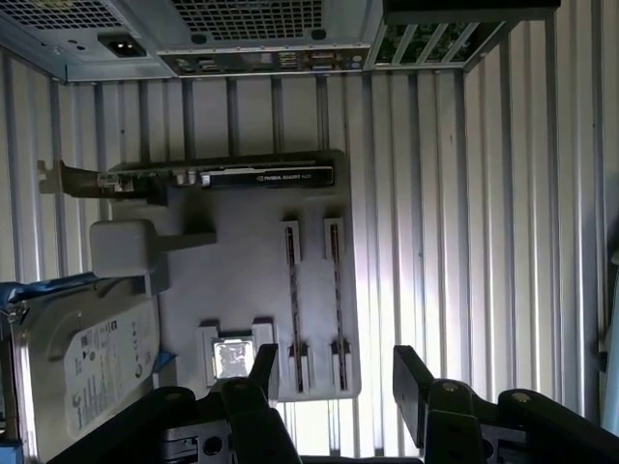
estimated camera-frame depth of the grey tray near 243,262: 0.328 meters.
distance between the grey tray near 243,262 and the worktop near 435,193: 0.176 meters.
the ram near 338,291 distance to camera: 0.328 meters.
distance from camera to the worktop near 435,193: 0.329 meters.
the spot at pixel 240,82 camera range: 0.326 meters.
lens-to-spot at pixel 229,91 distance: 0.327 meters.
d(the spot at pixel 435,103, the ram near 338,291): 0.181 meters.
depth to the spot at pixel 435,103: 0.326 meters.
